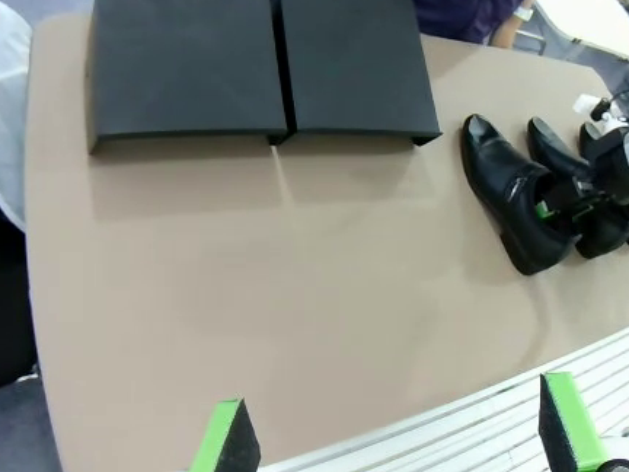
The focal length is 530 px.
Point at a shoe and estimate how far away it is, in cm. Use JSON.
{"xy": [504, 178], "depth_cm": 74.5}
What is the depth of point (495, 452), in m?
0.769
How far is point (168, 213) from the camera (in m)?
0.537
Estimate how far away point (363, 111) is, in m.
0.644
